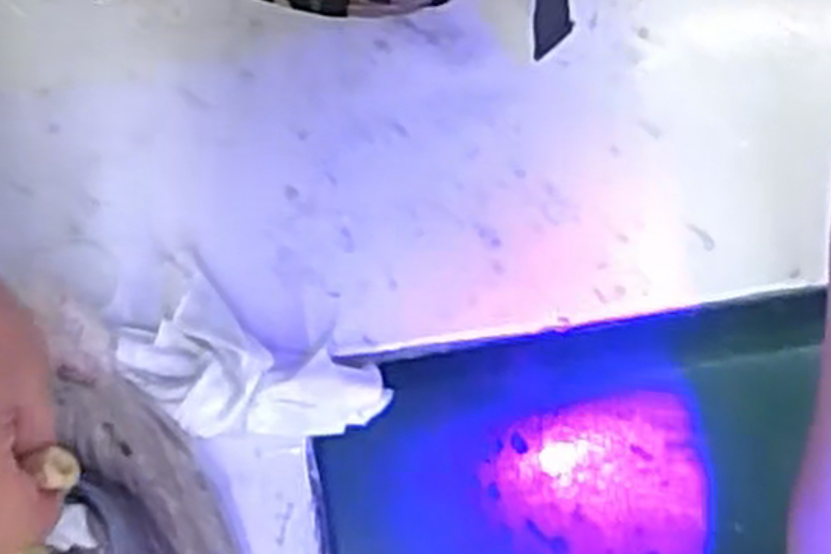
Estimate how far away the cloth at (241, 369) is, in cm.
52.4
